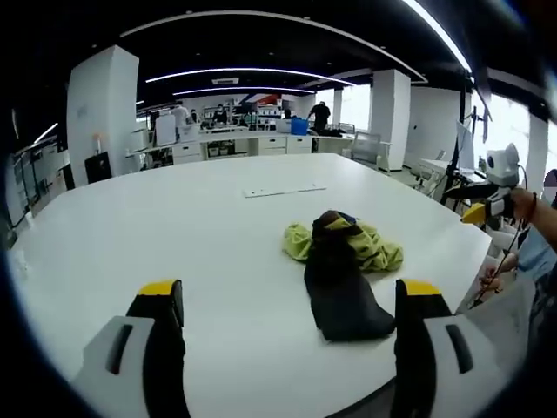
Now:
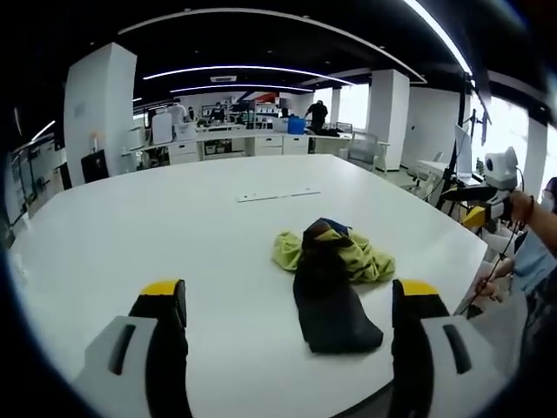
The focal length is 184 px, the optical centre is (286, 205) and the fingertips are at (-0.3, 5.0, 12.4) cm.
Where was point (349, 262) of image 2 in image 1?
[359, 250]
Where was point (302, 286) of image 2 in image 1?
[313, 275]
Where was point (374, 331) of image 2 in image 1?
[387, 318]
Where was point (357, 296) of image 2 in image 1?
[368, 284]
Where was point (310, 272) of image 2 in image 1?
[321, 260]
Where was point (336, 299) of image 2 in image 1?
[347, 287]
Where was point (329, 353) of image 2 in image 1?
[342, 340]
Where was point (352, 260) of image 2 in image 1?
[362, 248]
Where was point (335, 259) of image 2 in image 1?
[345, 247]
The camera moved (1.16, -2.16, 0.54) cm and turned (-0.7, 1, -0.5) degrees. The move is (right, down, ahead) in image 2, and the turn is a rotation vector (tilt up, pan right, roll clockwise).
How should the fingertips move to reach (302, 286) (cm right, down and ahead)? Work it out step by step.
Same point in image 1: (313, 275)
Lens distortion: too large to triangulate
Depth ≈ 28.0 cm
Right of the camera ≈ 2.6 cm
Down from the camera ≈ 13.3 cm
From the fingertips = (right, down, depth) - fingertips = (2.6, 13.3, 28.0) - (-0.3, 5.0, 12.4) = (2.9, 8.3, 15.6) cm
Would the fingertips close on that exact spot? no
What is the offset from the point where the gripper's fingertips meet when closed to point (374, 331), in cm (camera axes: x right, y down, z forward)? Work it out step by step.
Same point in image 1: (387, 318)
Lens distortion: too large to triangulate
Depth ≈ 19.6 cm
Right of the camera ≈ 12.6 cm
Down from the camera ≈ 18.1 cm
From the fingertips = (right, down, depth) - fingertips = (12.6, 18.1, 19.6) - (-0.3, 5.0, 12.4) = (12.9, 13.1, 7.2) cm
Would the fingertips close on that exact spot? no
